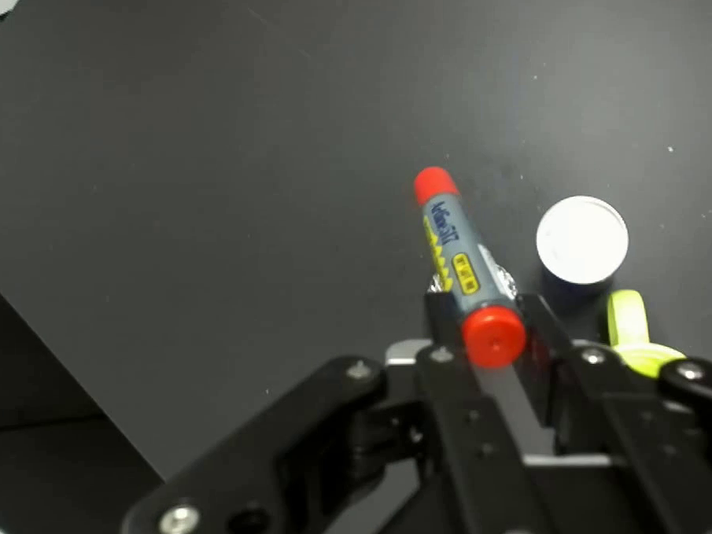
What's the range from the camera to the counter at column 230, row 201 in metres? Roughly is fine. Just the number. Answer: 0.56
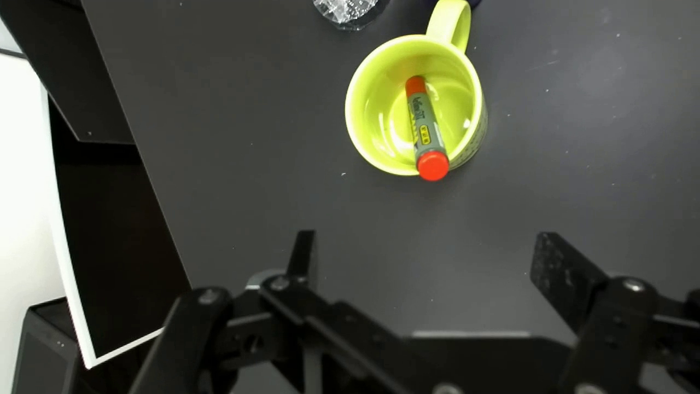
What's the range from the camera to the point at column 364, row 167 in metres? Roughly is fine. Just the number. Answer: 0.37
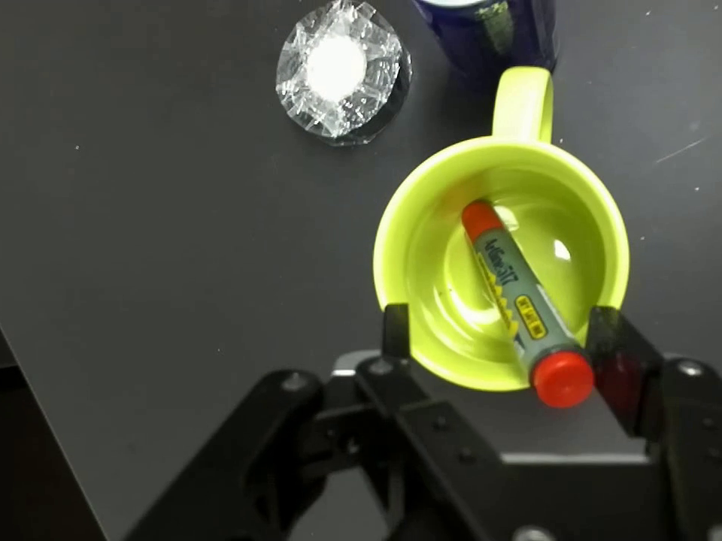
What's the range from the camera to the marker at column 516, row 288 in metres? Roughly is fine. Just the number. Answer: 0.19
